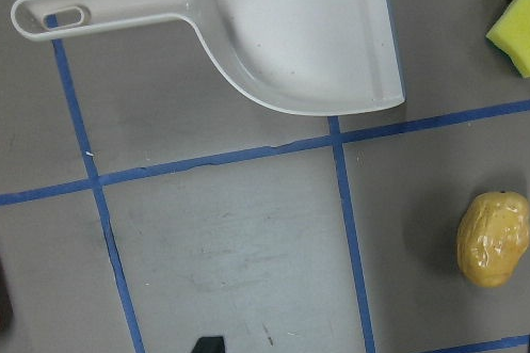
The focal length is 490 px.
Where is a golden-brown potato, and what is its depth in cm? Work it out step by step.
Location: (494, 237)
Opposite edges: (493, 192), (493, 286)
Apparent span = 286 - 192 = 94 px
Real span ~ 8.6 cm
Distance = focal length * real span / apparent span = 490 * 8.6 / 94 = 44.8 cm
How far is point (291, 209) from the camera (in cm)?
48.2
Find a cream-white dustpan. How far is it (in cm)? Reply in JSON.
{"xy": [299, 44], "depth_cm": 44.1}
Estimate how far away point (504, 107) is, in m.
0.472
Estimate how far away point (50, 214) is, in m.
0.481
